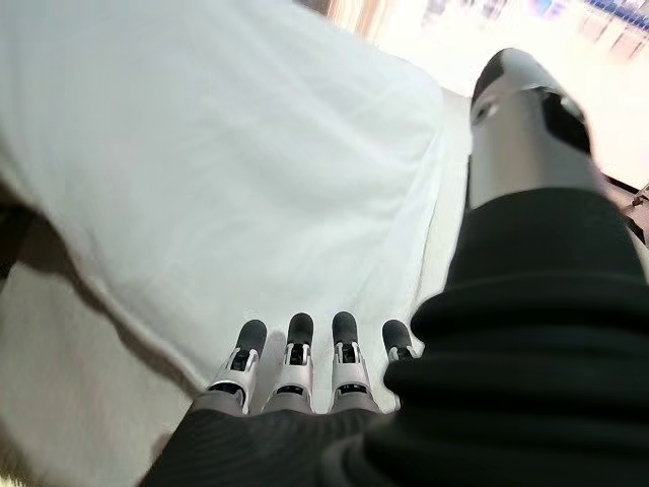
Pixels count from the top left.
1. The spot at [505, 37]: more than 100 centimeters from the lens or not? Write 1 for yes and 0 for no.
1
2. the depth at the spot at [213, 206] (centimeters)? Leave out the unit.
30.0
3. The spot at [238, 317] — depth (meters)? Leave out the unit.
0.269
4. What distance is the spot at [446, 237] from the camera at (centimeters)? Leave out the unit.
38.4
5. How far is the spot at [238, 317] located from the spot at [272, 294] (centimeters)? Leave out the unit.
3.4
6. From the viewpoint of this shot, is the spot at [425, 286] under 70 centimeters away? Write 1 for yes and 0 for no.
1
